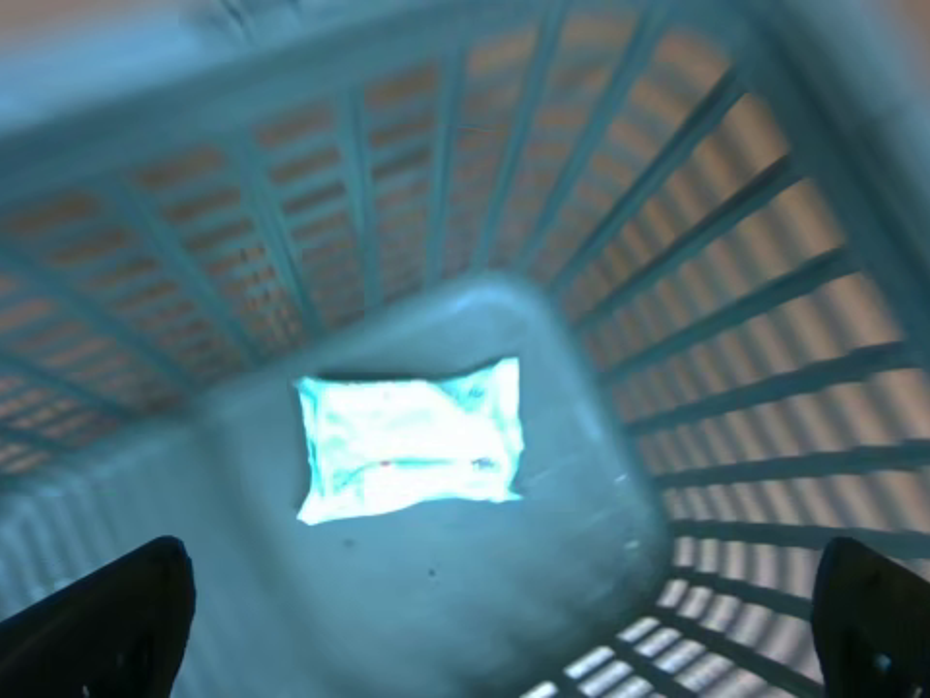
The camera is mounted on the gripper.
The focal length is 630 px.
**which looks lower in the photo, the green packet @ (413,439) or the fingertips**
the fingertips

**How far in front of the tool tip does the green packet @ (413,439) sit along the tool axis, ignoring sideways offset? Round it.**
9 in

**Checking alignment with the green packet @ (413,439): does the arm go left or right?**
left

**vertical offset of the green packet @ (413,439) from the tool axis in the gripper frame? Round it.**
5 in down

